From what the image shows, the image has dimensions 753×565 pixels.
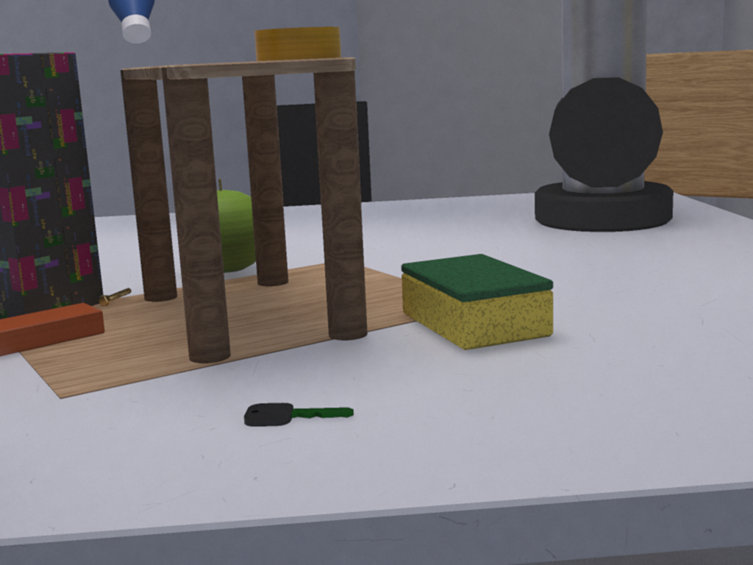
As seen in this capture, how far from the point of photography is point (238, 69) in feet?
1.743

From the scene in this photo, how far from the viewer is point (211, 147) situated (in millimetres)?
548

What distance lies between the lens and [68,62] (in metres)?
0.682

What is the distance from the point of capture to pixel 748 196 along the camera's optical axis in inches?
74.52

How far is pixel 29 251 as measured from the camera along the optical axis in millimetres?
669

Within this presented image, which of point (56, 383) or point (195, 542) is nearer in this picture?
point (195, 542)

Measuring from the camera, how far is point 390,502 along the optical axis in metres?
0.381

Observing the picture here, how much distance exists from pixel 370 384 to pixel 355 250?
0.105 m

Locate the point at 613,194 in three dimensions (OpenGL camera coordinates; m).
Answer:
(0.238, 0.088, -0.935)

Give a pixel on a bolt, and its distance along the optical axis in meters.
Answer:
(113,296), 0.728 meters

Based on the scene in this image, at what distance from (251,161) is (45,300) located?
0.189 meters

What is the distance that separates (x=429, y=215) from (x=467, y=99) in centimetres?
345.2

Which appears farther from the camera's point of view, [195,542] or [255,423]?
[255,423]

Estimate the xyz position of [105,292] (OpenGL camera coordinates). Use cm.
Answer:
(-22.4, -0.8, -76.9)

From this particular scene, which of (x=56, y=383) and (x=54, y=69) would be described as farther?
(x=54, y=69)

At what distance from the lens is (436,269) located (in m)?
0.627

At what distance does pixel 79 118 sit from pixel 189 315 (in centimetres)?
22.1

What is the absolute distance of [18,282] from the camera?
0.667 m
